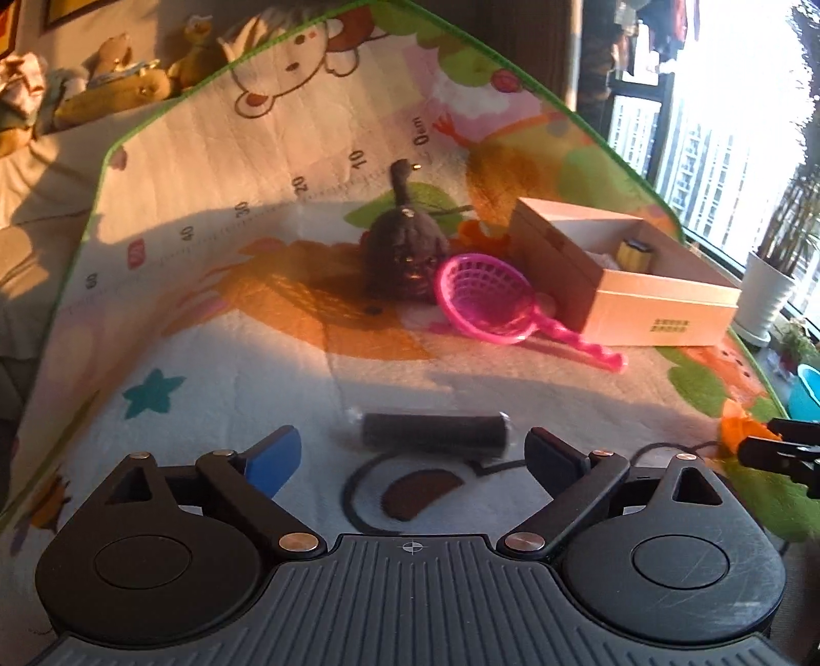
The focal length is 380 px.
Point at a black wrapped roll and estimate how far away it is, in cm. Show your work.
Position in the image: (432, 430)
Endpoints: (342, 432), (509, 436)
Size in pixels = √((509 − 342)² + (436 − 432)²) = 167 px
Physical size ≈ 9.1 cm
Distance = focal length × physical size / size in pixels = 380 × 9.1 / 167 = 20.7 cm
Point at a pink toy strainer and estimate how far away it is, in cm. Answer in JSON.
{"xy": [492, 302], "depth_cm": 30.1}
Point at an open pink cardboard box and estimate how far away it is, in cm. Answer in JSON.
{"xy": [646, 302], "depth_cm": 27.1}
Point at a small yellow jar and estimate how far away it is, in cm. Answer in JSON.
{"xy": [636, 254], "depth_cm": 40.3}
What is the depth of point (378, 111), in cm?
51.2
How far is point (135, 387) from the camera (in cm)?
20.1
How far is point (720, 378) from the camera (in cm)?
27.3
